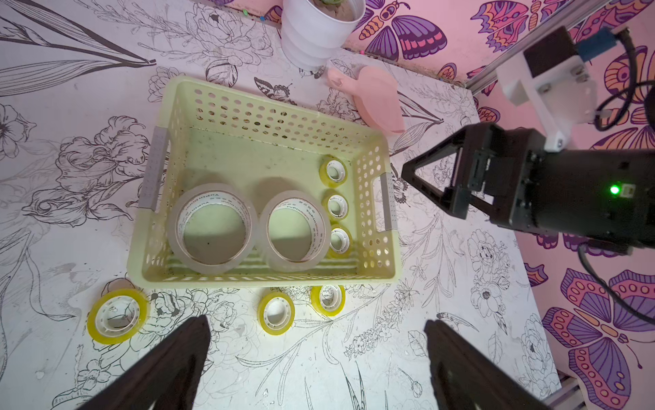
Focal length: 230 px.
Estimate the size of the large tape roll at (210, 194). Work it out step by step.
True size ≈ 9.5 cm
Edges: (177, 201), (247, 256)
Size in the image = sqrt((247 - 177)^2 + (256 - 201)^2) = 89 px
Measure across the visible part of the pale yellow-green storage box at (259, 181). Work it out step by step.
True size ≈ 29.6 cm
Edges: (143, 182), (391, 180)
Size in the image = sqrt((391 - 143)^2 + (182 - 180)^2) = 248 px
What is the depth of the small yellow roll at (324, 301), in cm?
31.5
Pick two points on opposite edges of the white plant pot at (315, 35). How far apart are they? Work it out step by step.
True size ≈ 11.7 cm
Edges: (281, 35), (348, 35)
Size in the image = 348 - 281 = 67 px
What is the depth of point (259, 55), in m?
0.409
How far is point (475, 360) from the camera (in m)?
0.073
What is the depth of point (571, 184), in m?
0.146
